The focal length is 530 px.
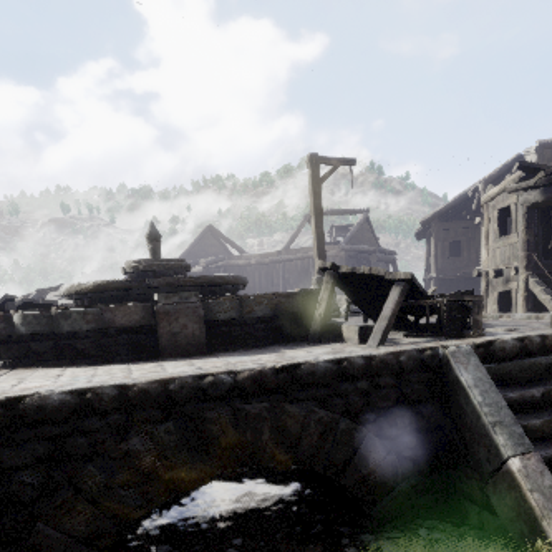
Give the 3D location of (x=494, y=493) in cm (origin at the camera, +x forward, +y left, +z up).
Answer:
(403, -184, -182)

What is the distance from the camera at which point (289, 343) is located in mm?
7613

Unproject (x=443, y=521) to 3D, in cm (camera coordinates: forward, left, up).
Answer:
(446, -154, -227)

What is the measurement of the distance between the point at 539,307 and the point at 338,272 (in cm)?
1201

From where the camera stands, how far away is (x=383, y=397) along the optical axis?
4.56 meters

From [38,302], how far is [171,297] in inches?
256

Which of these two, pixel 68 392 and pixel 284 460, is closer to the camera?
pixel 68 392

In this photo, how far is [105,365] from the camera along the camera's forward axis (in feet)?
21.7

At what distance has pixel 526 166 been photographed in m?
15.5

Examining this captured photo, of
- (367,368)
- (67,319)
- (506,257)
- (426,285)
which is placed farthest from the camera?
(426,285)

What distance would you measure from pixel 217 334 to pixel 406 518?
3674 mm

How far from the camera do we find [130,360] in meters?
7.02

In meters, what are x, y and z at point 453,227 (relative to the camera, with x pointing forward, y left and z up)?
(30.30, -10.31, 2.67)

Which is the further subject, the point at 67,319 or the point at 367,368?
the point at 67,319

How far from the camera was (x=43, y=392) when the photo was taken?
3.91 meters

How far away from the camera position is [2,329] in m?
7.25

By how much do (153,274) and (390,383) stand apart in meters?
5.90

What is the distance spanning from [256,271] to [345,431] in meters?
34.4

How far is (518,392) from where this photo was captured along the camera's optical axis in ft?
14.8

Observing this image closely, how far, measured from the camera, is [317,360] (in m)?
4.44

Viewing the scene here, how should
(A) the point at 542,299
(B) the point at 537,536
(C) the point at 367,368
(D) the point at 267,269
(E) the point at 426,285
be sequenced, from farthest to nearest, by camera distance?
1. (D) the point at 267,269
2. (E) the point at 426,285
3. (A) the point at 542,299
4. (C) the point at 367,368
5. (B) the point at 537,536

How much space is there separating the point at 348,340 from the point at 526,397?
9.17 feet

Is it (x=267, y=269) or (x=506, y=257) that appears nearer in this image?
(x=506, y=257)
